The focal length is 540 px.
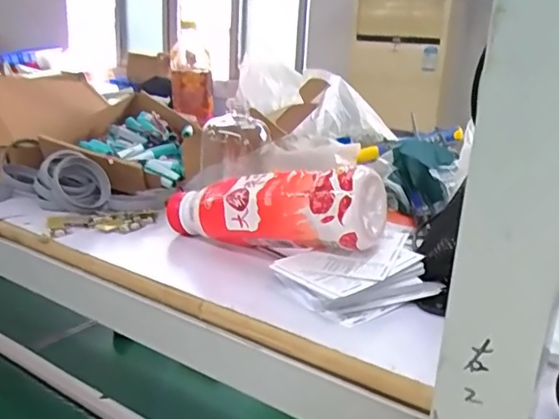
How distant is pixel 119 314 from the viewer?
1.424 ft

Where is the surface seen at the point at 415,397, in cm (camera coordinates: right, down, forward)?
(7.5, 10.3, 29.8)

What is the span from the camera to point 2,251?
51.5 centimetres

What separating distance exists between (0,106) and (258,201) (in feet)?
1.462

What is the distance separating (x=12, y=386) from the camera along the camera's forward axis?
1167 mm

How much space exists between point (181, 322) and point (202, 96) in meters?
0.806

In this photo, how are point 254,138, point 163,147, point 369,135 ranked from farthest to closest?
point 369,135
point 163,147
point 254,138

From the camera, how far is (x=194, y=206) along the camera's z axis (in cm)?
49.0

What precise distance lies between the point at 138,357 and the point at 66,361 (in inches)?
8.13

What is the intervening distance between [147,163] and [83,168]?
6.9cm

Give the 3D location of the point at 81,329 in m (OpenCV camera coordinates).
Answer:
(-0.484, 0.293, 1.324)

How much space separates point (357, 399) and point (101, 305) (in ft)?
0.755

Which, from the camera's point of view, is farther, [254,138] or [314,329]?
[254,138]

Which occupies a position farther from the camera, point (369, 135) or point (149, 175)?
point (369, 135)

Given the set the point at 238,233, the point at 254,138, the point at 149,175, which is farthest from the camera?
the point at 149,175

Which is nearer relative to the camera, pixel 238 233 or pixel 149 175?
pixel 238 233

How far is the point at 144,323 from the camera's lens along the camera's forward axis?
1.385 ft

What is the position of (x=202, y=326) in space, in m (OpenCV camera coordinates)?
(-0.055, 0.083, 0.386)

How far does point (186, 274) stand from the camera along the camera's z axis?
18.63 inches

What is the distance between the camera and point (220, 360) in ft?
1.257

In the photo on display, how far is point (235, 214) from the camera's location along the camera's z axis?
0.451 metres

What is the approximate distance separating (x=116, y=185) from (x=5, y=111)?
221 millimetres

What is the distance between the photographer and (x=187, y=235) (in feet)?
1.700
